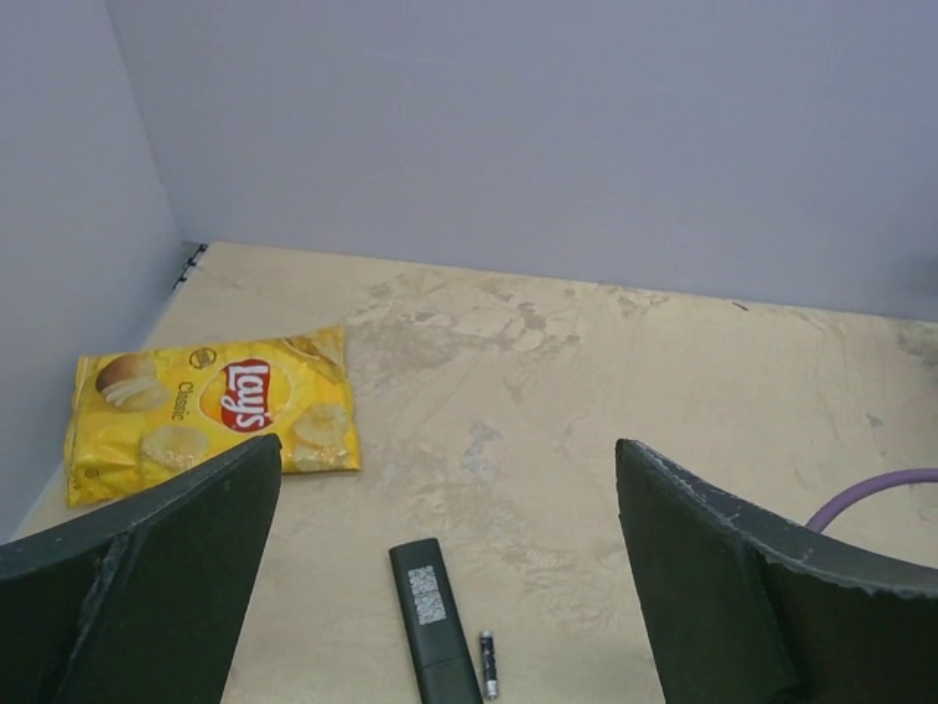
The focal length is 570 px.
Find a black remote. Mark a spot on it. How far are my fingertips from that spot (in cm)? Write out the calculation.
Where the fingertips would meet: at (446, 451), depth ≈ 14.8 cm
Black remote: at (444, 668), depth ≈ 38.6 cm
Ahead = object depth - fingertip depth = 38.6 - 14.8 = 23.8 cm
Right of the fingertips ≈ -1.5 cm
Down from the fingertips ≈ 18.8 cm
Distance = sqrt(ahead^2 + right^2 + down^2) = sqrt(23.8^2 + (-1.5)^2 + 18.8^2) = 30.4 cm
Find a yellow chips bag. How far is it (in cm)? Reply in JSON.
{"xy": [154, 411], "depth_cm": 48.7}
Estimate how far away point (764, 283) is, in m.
0.706
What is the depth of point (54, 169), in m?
0.485
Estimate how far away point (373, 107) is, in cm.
58.7
